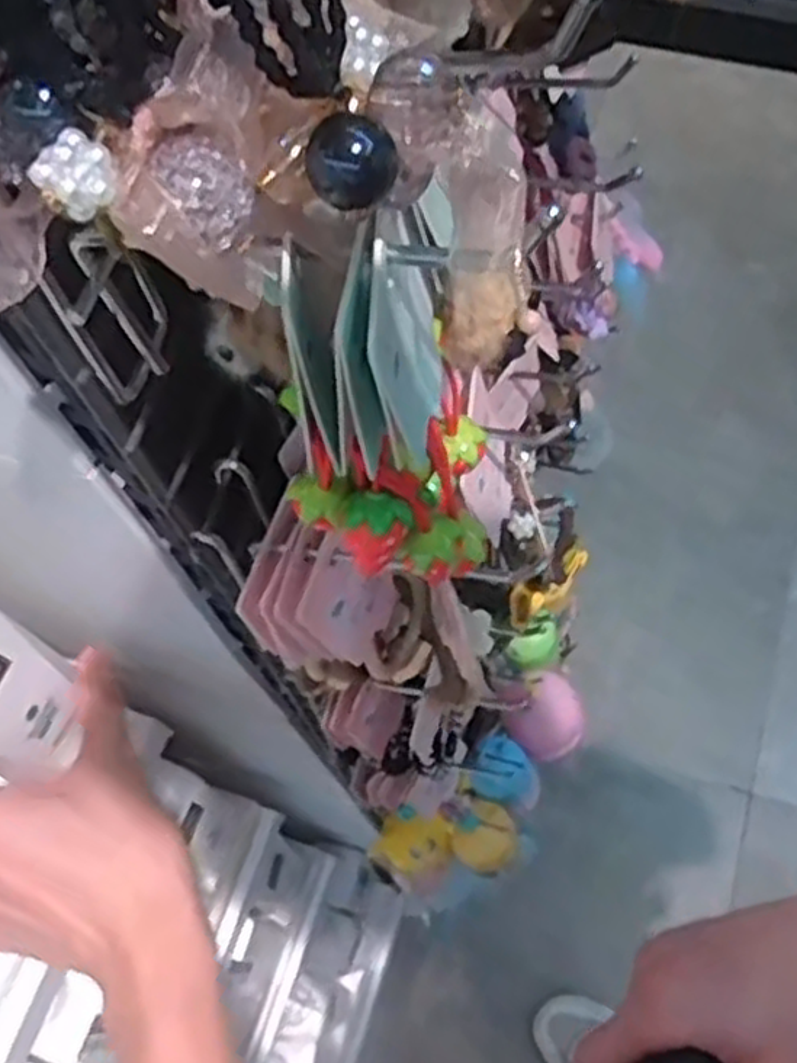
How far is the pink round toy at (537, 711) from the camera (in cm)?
80.7
